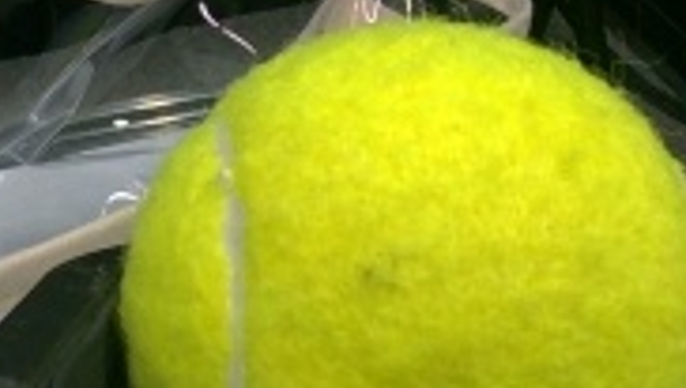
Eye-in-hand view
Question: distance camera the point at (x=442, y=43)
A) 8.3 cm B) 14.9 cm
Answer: A

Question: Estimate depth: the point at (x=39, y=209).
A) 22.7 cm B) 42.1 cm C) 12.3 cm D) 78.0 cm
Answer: B

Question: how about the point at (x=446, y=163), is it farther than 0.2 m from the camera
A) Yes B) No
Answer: B

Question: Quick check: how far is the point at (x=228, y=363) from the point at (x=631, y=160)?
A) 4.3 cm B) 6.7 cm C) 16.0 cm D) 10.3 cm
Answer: A

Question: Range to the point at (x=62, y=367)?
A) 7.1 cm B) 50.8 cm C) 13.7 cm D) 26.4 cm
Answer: A

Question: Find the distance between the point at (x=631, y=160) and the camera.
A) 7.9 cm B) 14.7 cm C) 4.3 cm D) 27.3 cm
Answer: A

